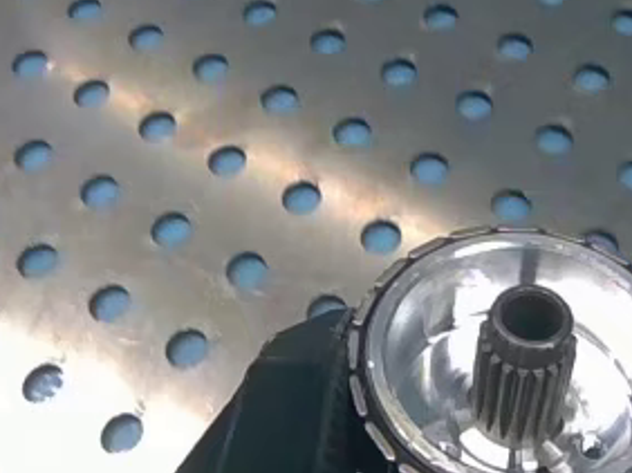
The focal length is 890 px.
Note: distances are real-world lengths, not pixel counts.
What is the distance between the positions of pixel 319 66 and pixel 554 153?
0.05m

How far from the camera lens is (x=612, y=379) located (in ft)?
0.28

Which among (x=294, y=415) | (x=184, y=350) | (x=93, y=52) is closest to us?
(x=294, y=415)

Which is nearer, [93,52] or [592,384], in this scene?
[592,384]

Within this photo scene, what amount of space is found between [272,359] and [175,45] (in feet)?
0.33

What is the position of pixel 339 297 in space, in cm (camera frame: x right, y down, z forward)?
(0.4, 0.9, 14.0)

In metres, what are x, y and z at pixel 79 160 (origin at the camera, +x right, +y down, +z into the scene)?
(-0.041, -0.013, 0.159)

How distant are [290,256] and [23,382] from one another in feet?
0.15

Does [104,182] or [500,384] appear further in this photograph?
[104,182]

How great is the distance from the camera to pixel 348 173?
15.2cm

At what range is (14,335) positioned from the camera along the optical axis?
142mm

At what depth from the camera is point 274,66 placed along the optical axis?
0.543 feet

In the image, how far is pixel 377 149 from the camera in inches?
6.04

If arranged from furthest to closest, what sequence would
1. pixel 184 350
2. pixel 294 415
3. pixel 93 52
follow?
pixel 93 52 > pixel 184 350 > pixel 294 415

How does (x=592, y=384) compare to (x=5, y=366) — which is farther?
(x=5, y=366)

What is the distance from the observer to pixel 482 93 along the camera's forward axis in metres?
0.16

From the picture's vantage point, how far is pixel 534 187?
0.15 metres

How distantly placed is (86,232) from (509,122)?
0.244 feet

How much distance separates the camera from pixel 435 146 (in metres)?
0.15

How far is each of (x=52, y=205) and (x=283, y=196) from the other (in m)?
0.04

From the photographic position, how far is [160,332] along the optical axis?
5.51 inches

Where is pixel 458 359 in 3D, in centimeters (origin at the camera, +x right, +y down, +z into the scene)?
(1.5, 1.3, 9.1)

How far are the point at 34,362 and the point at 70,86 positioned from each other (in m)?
0.05
